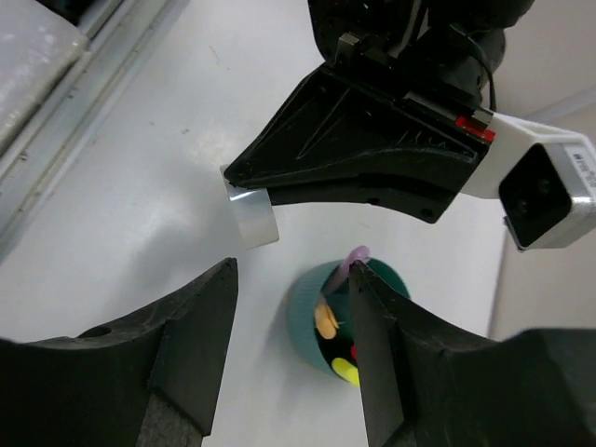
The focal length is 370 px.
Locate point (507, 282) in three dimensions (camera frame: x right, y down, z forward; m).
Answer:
(0.382, 0.117, 0.687)

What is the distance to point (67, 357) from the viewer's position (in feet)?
0.149

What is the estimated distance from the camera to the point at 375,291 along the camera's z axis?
106mm

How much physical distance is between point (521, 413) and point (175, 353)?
69mm

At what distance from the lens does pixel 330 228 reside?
543 mm

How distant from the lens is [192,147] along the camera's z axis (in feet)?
1.538

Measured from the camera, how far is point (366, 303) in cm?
10.3

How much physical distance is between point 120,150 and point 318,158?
33.5cm

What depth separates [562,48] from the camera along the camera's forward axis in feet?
2.139

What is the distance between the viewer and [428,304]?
608 millimetres

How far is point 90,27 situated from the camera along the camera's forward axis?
1.421 ft

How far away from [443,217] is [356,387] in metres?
0.333

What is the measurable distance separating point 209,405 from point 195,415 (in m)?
0.014

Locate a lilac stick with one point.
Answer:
(354,256)

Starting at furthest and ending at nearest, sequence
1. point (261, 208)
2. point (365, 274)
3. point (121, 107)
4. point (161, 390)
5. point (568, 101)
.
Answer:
point (568, 101), point (121, 107), point (261, 208), point (365, 274), point (161, 390)

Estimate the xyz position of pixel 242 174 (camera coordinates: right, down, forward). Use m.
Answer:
(-0.032, -0.023, 0.182)

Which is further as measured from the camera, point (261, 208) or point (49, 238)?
point (49, 238)

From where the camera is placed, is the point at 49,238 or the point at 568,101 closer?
the point at 49,238
